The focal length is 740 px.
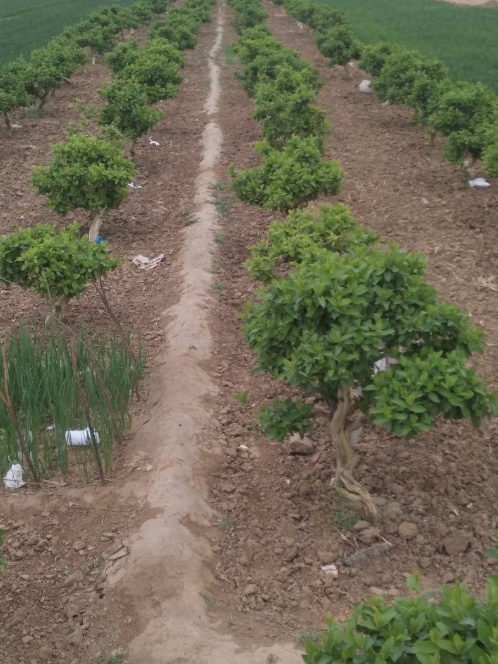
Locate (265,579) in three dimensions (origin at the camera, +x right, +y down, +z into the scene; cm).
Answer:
(10, 142, 426)

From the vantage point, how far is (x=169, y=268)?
8.61 meters

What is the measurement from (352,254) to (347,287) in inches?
22.1

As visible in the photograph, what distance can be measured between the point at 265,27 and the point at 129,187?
14847 mm

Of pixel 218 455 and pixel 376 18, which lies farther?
pixel 376 18

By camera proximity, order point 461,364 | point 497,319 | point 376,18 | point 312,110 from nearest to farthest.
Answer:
point 461,364 → point 497,319 → point 312,110 → point 376,18

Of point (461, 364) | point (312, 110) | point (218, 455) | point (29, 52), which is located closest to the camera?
point (461, 364)

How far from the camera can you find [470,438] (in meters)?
5.44

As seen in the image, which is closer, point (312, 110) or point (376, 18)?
point (312, 110)

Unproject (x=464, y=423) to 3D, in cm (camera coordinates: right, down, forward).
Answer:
(162, 69, 559)

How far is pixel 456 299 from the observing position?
7.53 m

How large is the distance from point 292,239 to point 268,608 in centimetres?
339

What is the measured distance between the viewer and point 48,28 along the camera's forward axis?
100 ft

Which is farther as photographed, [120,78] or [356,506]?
[120,78]

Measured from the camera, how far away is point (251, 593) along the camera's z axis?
414 centimetres

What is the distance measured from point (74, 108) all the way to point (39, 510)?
43.1ft

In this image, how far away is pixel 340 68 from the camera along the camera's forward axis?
21603mm

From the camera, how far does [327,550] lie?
14.6 feet

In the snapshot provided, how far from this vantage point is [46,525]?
465 centimetres

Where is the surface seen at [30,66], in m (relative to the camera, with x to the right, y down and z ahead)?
(-4.50, -5.48, 15.31)

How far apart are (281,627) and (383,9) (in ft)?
126

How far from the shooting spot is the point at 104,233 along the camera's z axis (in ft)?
32.0

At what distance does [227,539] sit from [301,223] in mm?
3326
